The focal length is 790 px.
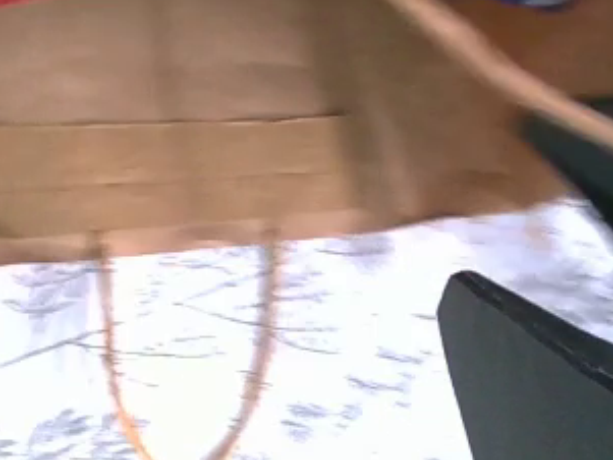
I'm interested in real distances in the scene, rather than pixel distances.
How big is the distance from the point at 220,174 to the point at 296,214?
0.037 m

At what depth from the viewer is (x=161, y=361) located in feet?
0.950

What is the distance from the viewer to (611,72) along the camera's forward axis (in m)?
0.246

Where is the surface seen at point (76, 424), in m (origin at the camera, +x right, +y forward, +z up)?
(-0.079, 0.270, -0.067)

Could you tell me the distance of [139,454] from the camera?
280 mm

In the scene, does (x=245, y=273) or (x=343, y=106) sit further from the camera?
(x=343, y=106)

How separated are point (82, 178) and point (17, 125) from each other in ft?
0.098

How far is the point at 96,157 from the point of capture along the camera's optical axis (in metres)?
0.286

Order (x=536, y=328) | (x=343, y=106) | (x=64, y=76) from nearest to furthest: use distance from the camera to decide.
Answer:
(x=536, y=328) → (x=64, y=76) → (x=343, y=106)

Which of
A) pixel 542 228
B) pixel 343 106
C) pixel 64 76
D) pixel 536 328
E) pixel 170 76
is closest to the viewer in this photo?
pixel 536 328

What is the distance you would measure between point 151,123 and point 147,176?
21 millimetres

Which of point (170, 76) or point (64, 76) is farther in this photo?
point (170, 76)

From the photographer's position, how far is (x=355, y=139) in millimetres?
346

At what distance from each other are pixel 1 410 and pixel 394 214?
0.180 metres

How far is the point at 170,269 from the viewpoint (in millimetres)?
296

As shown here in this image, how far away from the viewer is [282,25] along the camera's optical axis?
1.099 feet

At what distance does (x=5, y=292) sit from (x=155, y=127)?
0.084 m

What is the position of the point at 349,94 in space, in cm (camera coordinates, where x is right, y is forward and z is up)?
(1.8, 34.7, 5.9)

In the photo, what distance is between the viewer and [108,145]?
289mm

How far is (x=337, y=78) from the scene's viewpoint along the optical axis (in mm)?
345

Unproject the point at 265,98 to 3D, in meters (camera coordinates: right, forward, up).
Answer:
(-0.017, 0.327, 0.055)

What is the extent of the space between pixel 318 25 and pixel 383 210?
8.5 cm

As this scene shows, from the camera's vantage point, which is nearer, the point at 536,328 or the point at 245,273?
the point at 536,328
